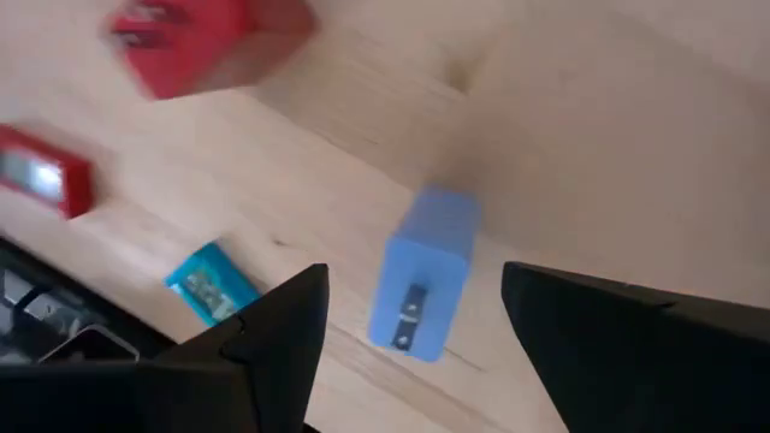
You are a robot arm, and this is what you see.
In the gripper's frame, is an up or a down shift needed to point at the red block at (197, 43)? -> up
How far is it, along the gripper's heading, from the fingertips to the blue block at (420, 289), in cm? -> approx. 1.5 centimetres
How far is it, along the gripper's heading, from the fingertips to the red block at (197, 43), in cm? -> approx. 3.1 centimetres
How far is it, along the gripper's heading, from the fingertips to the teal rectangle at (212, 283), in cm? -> approx. 9.3 centimetres
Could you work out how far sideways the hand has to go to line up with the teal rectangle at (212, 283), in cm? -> left: 10.6 centimetres
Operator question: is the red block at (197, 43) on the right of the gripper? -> no
